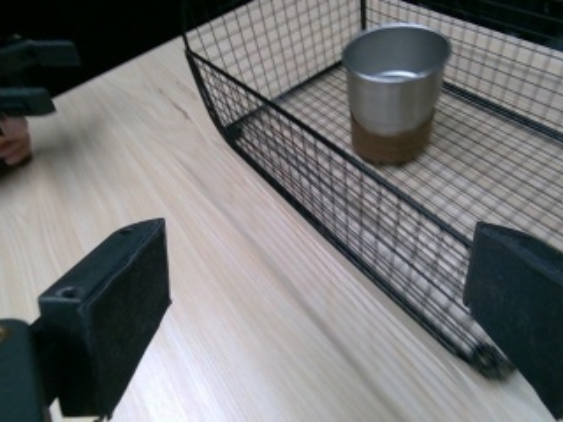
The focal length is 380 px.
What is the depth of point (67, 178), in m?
0.411
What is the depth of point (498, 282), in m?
0.085
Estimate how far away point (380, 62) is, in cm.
32.6
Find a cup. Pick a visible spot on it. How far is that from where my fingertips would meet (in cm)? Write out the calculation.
Where the fingertips would meet: pixel (309, 233), depth ≈ 11.2 cm
Cup: pixel (396, 53), depth ≈ 32.0 cm
Forward = object depth - fingertip depth = 32.0 - 11.2 = 20.8 cm
Right of the fingertips ≈ 9.0 cm
Down from the fingertips ≈ -13.9 cm
Distance = sqrt(forward^2 + right^2 + down^2) = sqrt(20.8^2 + 9.0^2 + (-13.9)^2) = 26.6 cm
